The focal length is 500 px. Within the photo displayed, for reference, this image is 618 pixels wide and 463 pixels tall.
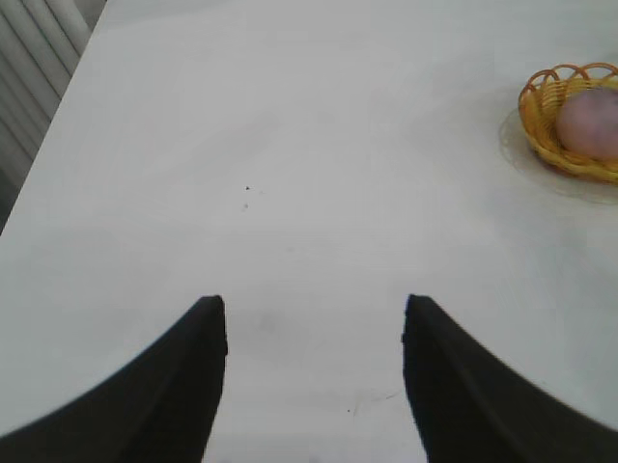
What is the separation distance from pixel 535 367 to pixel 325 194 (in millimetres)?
206

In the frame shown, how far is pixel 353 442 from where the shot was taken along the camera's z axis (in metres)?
0.30

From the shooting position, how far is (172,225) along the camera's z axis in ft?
1.37

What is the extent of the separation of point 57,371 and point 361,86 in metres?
0.38

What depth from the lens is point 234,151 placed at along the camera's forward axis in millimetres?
471

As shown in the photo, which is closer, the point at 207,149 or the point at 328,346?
the point at 328,346

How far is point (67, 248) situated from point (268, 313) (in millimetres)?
183

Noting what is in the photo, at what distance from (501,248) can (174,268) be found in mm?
253

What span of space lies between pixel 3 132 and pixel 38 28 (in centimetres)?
17.6

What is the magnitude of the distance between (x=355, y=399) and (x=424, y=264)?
114mm

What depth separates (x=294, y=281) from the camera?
0.37 meters

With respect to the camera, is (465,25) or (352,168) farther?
(465,25)

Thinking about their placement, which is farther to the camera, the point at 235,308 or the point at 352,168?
the point at 352,168

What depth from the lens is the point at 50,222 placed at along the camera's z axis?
0.43 meters

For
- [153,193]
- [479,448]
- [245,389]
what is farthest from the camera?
[153,193]

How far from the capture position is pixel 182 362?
8.9cm

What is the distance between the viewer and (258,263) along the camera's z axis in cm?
38.6

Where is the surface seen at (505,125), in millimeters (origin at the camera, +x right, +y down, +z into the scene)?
(179, -87, 471)

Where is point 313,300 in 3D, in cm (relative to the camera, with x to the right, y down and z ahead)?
(-0.1, 6.0, 36.3)

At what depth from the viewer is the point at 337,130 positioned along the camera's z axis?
48.1cm

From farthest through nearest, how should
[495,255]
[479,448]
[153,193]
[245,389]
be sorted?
[153,193] → [495,255] → [245,389] → [479,448]

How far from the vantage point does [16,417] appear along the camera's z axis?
1.073 feet

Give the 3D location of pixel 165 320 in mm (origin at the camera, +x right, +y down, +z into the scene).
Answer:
(-108, 74, 362)
